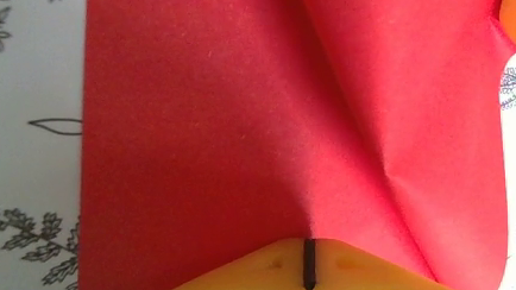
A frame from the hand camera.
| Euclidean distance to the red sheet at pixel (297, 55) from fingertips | 44 millimeters |
